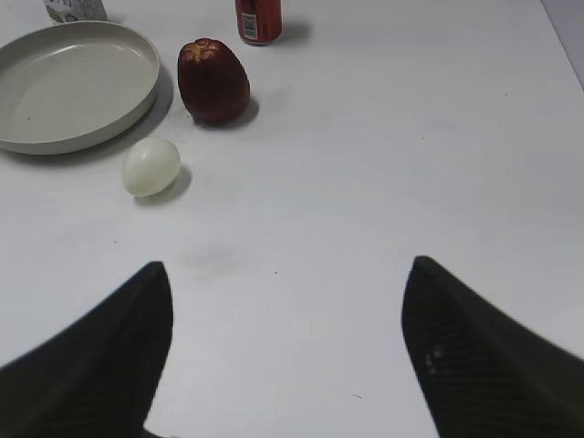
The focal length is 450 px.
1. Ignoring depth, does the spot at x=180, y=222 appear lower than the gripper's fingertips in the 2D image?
No.
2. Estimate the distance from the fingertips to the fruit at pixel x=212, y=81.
About 31.1 cm.
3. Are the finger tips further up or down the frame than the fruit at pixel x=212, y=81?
Down.
